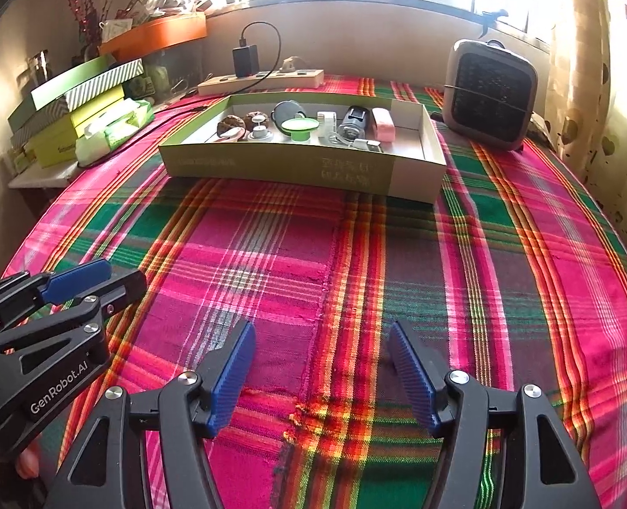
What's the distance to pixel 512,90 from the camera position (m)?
Maybe 0.198 metres.
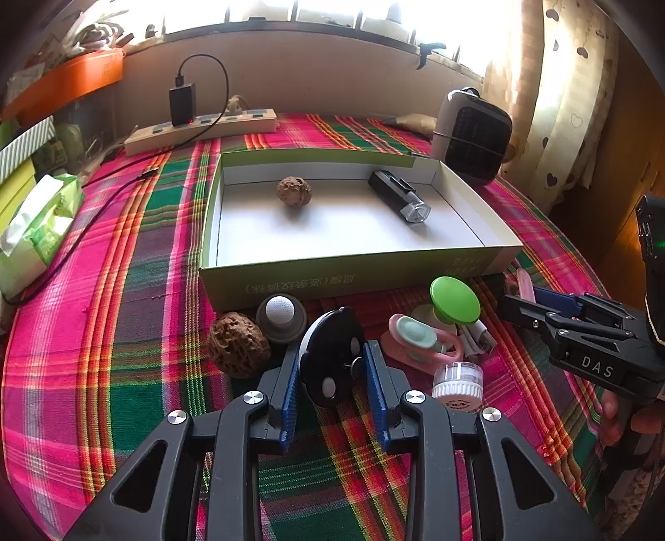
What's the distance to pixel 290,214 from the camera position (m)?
Maybe 0.198 metres.
